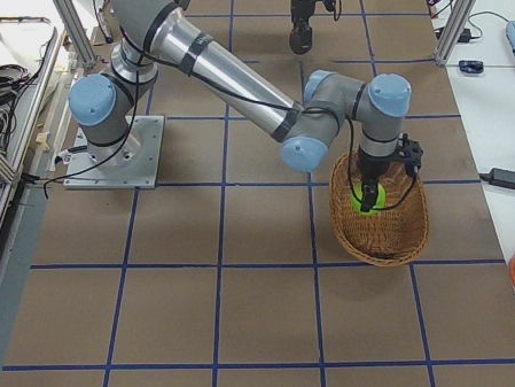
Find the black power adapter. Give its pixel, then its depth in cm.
(501, 178), 125.4 cm
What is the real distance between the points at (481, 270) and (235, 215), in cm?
63.7
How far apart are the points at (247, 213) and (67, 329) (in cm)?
51.6
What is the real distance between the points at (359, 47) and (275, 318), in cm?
97.4
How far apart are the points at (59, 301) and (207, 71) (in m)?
0.68
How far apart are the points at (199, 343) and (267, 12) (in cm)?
119.4
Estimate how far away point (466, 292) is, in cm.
102.5
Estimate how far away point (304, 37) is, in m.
1.29
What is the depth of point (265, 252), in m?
1.08
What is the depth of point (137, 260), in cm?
107.7
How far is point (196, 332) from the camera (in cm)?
98.4
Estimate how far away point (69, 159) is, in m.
1.22
